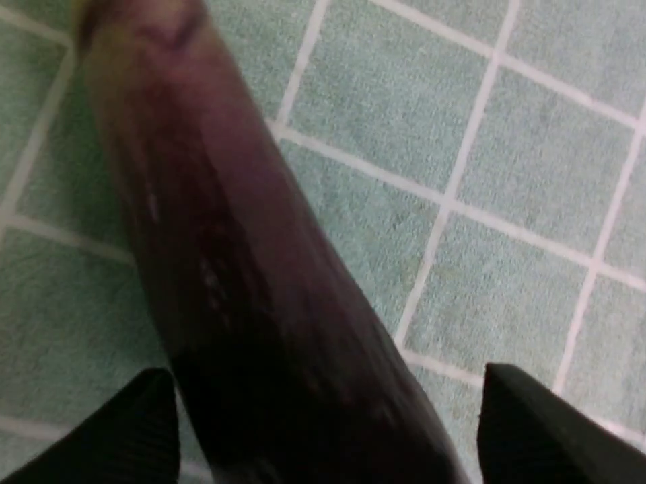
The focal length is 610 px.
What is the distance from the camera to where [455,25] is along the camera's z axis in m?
0.159

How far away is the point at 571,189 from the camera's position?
168 millimetres

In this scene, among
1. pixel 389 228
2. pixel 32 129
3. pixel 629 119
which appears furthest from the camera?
pixel 629 119

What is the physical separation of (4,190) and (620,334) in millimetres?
161

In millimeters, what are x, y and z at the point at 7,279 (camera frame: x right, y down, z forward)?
(-66, 8, 127)

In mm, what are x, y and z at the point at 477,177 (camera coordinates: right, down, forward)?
(40, -17, 160)

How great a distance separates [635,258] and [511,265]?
0.040 meters

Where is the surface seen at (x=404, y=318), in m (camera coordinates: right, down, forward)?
(0.021, 0.019, 0.154)

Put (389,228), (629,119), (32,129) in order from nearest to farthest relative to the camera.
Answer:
1. (32,129)
2. (389,228)
3. (629,119)

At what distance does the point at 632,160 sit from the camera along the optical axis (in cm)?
17.4

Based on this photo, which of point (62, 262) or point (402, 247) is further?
point (402, 247)

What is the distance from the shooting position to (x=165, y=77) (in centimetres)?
11.0

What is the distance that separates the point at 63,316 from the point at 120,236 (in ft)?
0.068

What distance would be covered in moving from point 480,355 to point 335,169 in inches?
2.43

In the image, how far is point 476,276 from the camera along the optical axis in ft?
0.525

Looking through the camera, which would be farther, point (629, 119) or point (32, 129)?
point (629, 119)

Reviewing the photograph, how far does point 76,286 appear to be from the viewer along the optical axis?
131 mm

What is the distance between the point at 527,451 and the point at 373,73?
0.313 feet

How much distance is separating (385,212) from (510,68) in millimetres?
52

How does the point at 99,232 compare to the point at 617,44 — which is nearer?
the point at 99,232

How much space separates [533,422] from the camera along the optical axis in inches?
3.67

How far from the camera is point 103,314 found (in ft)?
0.436

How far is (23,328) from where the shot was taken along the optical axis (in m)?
0.128
